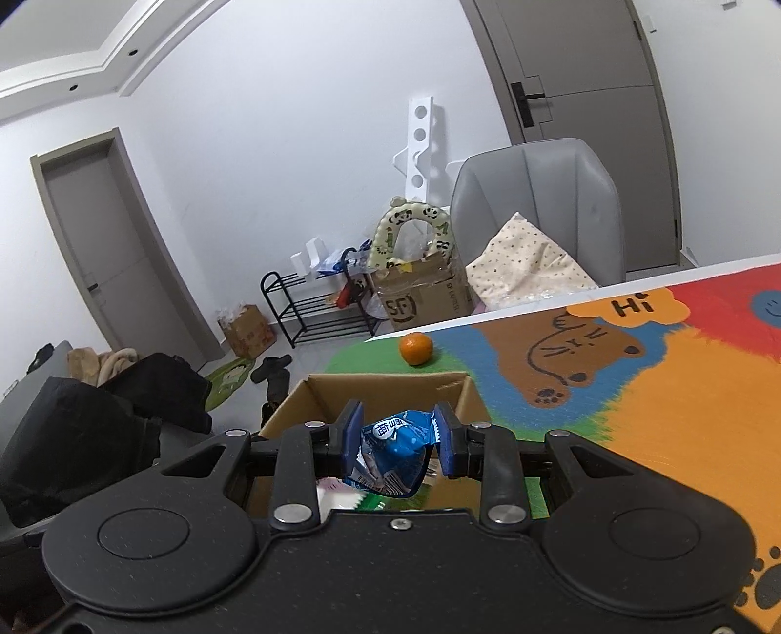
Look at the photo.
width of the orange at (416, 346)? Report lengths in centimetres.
Approximately 4.1 centimetres
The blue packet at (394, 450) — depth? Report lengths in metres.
Approximately 0.126 metres
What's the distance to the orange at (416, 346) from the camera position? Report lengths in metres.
Approximately 0.450 metres
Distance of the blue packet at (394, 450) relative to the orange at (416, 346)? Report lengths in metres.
Approximately 0.325 metres
